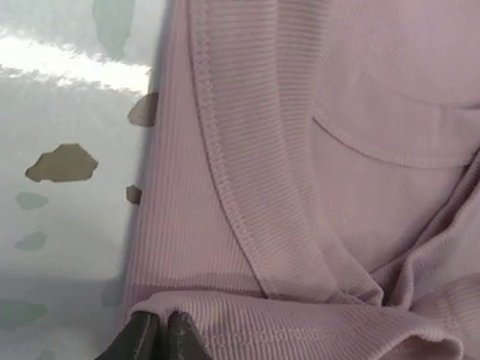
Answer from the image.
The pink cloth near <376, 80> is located 0.111 m from the end effector's fingertips.
